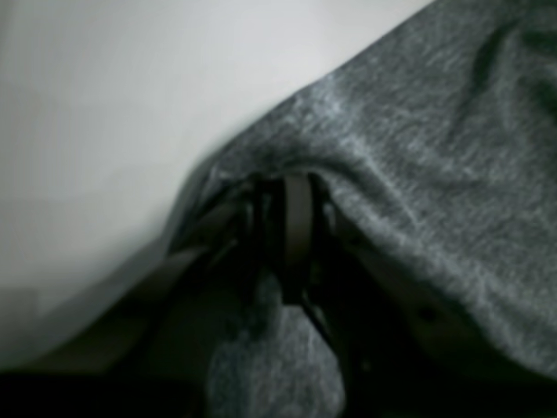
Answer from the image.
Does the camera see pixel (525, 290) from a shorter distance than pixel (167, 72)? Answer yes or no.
No

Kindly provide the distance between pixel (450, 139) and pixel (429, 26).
47 mm

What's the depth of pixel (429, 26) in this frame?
128 mm

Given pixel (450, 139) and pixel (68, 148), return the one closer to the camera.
Pixel (68, 148)

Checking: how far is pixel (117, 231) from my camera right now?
107 mm

